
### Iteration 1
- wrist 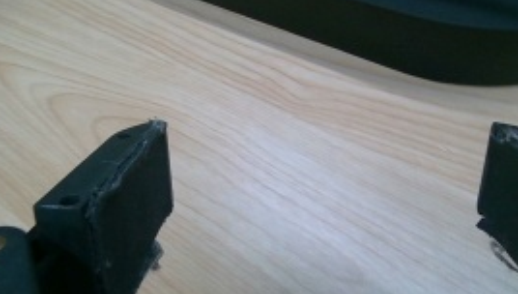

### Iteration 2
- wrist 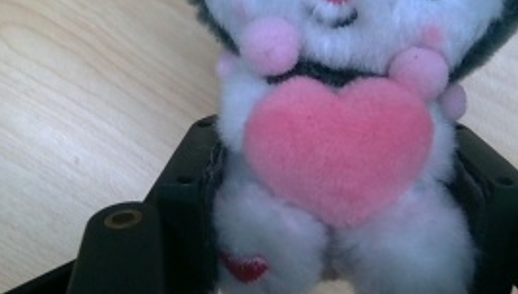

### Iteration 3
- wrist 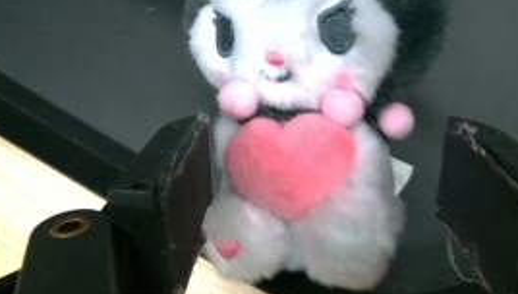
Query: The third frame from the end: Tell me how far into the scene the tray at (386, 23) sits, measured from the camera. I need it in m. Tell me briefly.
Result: Estimated at 0.172 meters.
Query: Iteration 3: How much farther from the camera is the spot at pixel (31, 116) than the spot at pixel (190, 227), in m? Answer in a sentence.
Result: My estimate is 0.078 meters.
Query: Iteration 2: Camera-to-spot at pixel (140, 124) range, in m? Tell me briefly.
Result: About 0.182 meters from the camera.
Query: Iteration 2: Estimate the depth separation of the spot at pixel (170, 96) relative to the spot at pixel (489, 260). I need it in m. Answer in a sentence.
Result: That's about 0.110 meters.
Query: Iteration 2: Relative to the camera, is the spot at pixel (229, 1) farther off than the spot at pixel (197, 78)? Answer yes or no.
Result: No.
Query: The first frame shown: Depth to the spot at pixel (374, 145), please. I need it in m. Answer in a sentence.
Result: I'd say 0.160 meters.
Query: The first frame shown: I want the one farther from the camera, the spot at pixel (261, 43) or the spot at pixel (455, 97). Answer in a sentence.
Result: The spot at pixel (261, 43), it's more distant.
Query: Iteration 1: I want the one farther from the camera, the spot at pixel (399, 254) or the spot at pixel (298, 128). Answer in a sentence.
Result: The spot at pixel (298, 128), it's more distant.
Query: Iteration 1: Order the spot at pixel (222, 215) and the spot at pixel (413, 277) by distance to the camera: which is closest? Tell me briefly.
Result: Going with the spot at pixel (413, 277).
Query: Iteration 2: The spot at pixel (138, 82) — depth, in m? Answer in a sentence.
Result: I'd say 0.182 meters.
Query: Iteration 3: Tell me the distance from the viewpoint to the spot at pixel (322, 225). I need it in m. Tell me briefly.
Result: Roughly 0.097 meters.
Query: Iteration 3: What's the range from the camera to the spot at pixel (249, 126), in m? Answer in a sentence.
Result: I'd estimate 0.104 meters.
